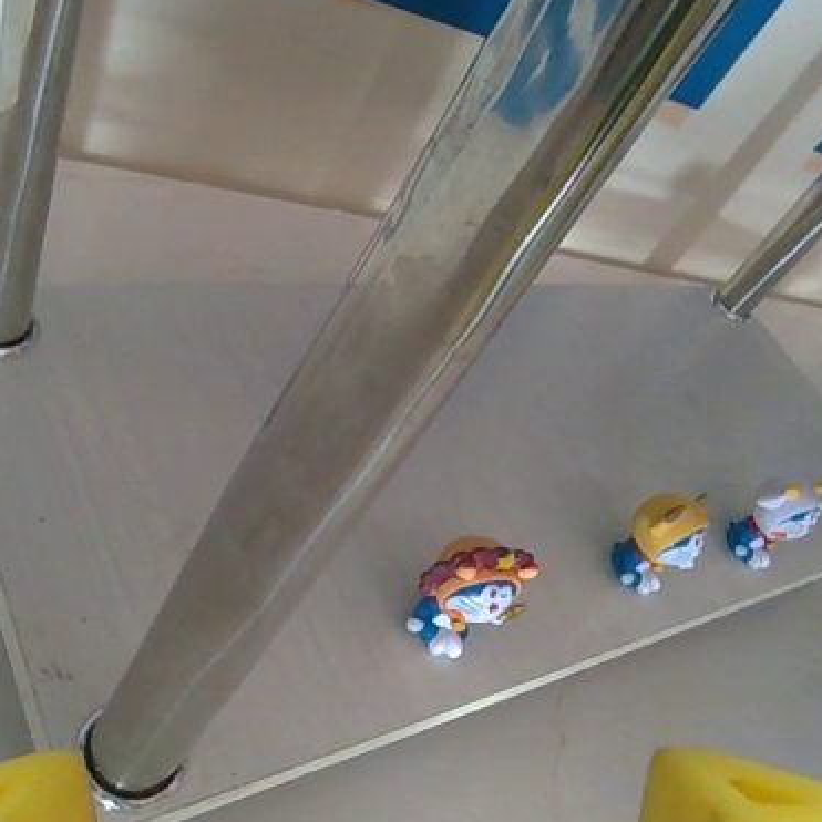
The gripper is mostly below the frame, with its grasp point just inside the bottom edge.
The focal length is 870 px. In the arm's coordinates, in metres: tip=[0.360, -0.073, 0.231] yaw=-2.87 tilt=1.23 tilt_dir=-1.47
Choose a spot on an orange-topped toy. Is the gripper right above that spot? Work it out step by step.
Orange-topped toy: pixel (661, 539)
Where the gripper would land: below the image
Error right in the image ~ 0.179 m
Error up in the image ~ 0.170 m
Image right, in the arm's axes = (cos(yaw), sin(yaw)) = (cos(-2.87), sin(-2.87)) = (-0.963, -0.268)
Image up, in the arm's axes = (-sin(yaw), cos(yaw)) = (0.268, -0.963)
Move = error right * image right + error up * image up = 0.179 * (-0.963, -0.268) + 0.170 * (0.268, -0.963) = (-0.127, -0.212) m
Goal = tip + move = (0.360, -0.073) + (-0.127, -0.212) = (0.233, -0.285) m
Distance to move = sqrt((-0.127)**2 + (-0.212)**2) = 0.247 m
Lined up (within 0.02 m)? 0.247 >= 0.02, so no
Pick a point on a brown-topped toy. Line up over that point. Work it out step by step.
Brown-topped toy: pixel (470, 594)
Where the gripper would land: below the image
Error right in the image ~ 0.090 m
Error up in the image ~ 0.120 m
Image right, in the arm's axes = (cos(yaw), sin(yaw)) = (cos(-2.87), sin(-2.87)) = (-0.963, -0.268)
Image up, in the arm's axes = (-sin(yaw), cos(yaw)) = (0.268, -0.963)
Move = error right * image right + error up * image up = 0.090 * (-0.963, -0.268) + 0.120 * (0.268, -0.963) = (-0.055, -0.140) m
Goal = tip + move = (0.360, -0.073) + (-0.055, -0.140) = (0.305, -0.213) m
Distance to move = sqrt((-0.055)**2 + (-0.140)**2) = 0.150 m
Lined up before the move (within 0.02 m)? 0.150 >= 0.02, so no
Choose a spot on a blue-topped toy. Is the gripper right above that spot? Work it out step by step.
Blue-topped toy: pixel (774, 519)
Where the gripper would land: below the image
Error right in the image ~ 0.257 m
Error up in the image ~ 0.209 m
Image right, in the arm's axes = (cos(yaw), sin(yaw)) = (cos(-2.87), sin(-2.87)) = (-0.963, -0.268)
Image up, in the arm's axes = (-sin(yaw), cos(yaw)) = (0.268, -0.963)
Move = error right * image right + error up * image up = 0.257 * (-0.963, -0.268) + 0.209 * (0.268, -0.963) = (-0.191, -0.270) m
Goal = tip + move = (0.360, -0.073) + (-0.191, -0.270) = (0.169, -0.343) m
Distance to move = sqrt((-0.191)**2 + (-0.270)**2) = 0.331 m
Lined up (within 0.02 m)? 0.331 >= 0.02, so no
